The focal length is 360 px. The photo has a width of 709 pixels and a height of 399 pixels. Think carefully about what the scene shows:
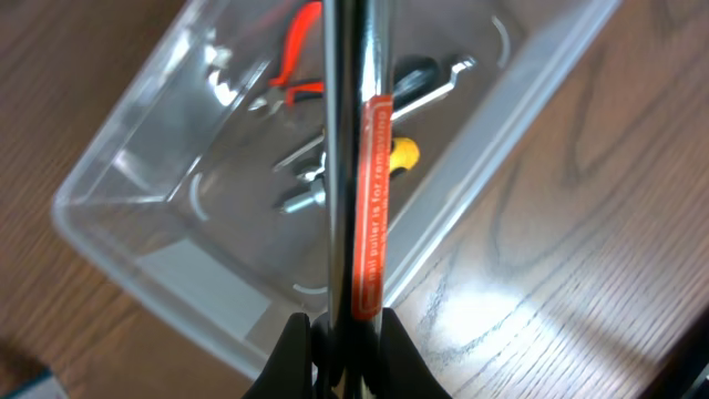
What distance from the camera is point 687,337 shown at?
11.51 inches

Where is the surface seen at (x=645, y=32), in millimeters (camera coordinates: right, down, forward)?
(230, -134, 285)

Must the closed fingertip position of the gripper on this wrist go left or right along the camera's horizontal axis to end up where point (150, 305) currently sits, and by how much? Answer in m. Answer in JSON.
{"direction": "left", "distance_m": 0.115}

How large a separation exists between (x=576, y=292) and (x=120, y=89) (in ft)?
1.357

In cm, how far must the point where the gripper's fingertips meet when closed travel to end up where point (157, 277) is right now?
17.1

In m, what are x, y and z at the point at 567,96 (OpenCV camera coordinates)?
(0.170, -0.083, 0.288)

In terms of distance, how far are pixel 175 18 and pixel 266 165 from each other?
0.470ft

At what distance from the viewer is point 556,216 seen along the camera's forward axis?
291 mm

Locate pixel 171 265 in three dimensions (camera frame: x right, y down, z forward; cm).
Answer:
(-12.3, 4.3, 23.6)

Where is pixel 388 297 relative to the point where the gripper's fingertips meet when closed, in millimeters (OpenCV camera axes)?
(27, 47, 203)

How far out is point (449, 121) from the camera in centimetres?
29.1

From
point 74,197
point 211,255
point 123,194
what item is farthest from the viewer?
point 211,255

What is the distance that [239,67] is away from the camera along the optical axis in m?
0.293

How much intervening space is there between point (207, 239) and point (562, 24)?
13.27 inches

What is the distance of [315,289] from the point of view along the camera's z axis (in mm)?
298

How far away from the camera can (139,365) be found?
0.304 m

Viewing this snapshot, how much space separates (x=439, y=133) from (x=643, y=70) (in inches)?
6.73

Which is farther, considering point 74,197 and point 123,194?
point 123,194

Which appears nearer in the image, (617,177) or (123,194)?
(123,194)

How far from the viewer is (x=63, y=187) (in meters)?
0.197

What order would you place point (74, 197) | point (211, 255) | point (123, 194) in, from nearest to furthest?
point (74, 197), point (123, 194), point (211, 255)

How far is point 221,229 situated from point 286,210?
0.057 metres

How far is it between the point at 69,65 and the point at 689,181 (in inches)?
20.43

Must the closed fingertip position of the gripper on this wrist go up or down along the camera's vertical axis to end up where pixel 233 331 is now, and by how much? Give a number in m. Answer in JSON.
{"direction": "down", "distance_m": 0.045}

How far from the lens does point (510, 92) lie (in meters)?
0.289

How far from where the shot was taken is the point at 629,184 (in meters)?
0.289
